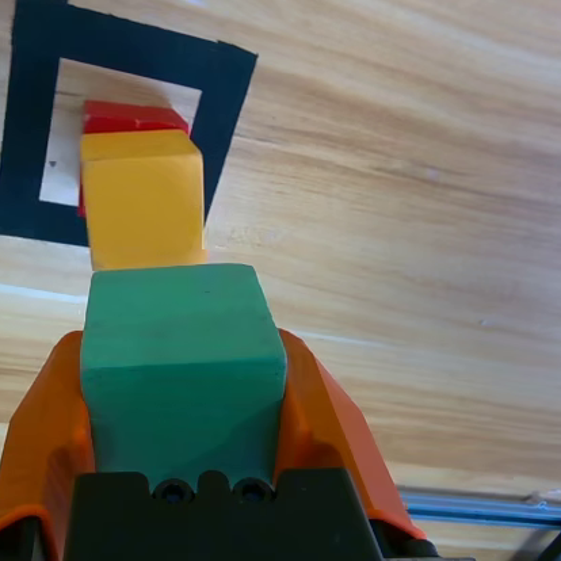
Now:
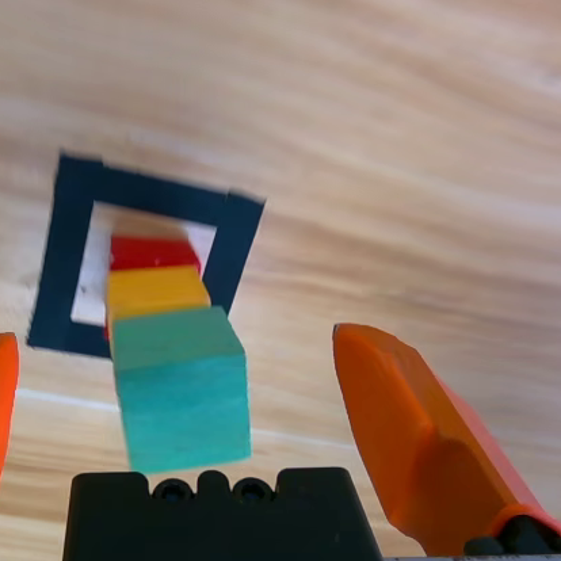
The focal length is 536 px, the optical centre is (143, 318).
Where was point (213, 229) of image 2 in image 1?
[197, 94]
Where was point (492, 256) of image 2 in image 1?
[505, 123]
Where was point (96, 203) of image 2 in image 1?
[63, 60]
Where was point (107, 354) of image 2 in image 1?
[84, 241]
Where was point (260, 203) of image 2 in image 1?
[251, 60]
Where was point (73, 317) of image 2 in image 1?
[42, 198]
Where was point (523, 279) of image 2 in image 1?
[536, 150]
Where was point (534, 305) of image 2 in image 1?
[544, 180]
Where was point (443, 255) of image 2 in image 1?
[452, 121]
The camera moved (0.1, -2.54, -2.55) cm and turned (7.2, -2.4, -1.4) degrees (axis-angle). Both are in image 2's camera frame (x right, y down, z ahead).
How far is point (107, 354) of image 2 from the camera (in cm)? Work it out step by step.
In image 1: (84, 241)
Lens distortion: small
Corrected for the turn = (84, 241) rotated by (-7.2, 2.4, 1.4) degrees = (108, 308)
Disparity in y = 308 - 354 = -46 px
Pixels from centre = 308 - 318 = -10 px
Depth = (focal length * move down - pixels from centre * move ahead) / disparity = (536 * (-2.54) - (-10) * (-2.55)) / (-46) = (-1361.44 - 25.5) / (-46) = -1386.94 / (-46) = 30.2 cm
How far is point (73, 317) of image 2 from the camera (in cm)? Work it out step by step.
In image 1: (42, 198)
Lens distortion: small
Corrected for the turn = (42, 198) rotated by (-7.2, 2.4, 1.4) degrees = (69, 266)
Disparity in y = 266 - 317 = -51 px
Pixels from centre = 266 - 318 = -52 px
Depth = (focal length * move down - pixels from centre * move ahead) / disparity = (536 * (-2.54) - (-52) * (-2.55)) / (-51) = (-1361.44 - 132.6) / (-51) = -1494.04 / (-51) = 29.3 cm
